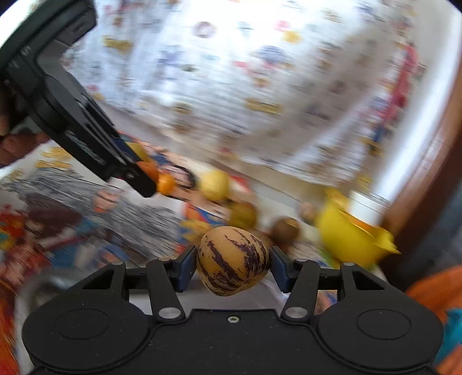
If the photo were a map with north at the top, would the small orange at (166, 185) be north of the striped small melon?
Yes.
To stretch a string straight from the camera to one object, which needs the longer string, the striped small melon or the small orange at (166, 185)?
The small orange.
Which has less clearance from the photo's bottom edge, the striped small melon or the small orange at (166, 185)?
The striped small melon.
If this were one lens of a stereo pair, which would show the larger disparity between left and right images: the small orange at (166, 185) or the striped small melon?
The striped small melon.
